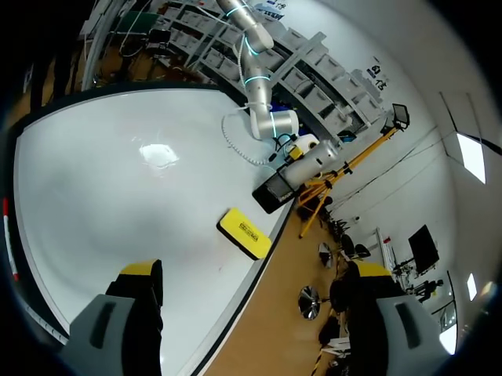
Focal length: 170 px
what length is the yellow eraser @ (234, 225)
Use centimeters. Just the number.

11.3

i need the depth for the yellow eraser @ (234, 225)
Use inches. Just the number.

11.8

